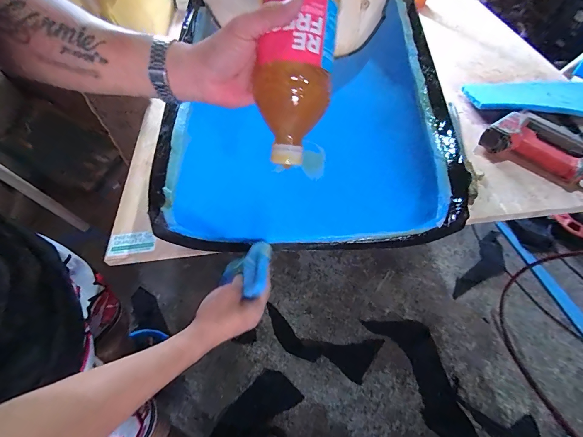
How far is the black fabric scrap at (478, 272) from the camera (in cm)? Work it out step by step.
Edge pixels: (497, 232), (456, 299)
True size: about 31.7 cm
Size in the image = sqrt((497 - 456)^2 + (299 - 232)^2) = 79 px
Focal length: about 310 px
Depth = focal length * true size / size in the image = 310 * 31.7 / 79 = 124.4 cm
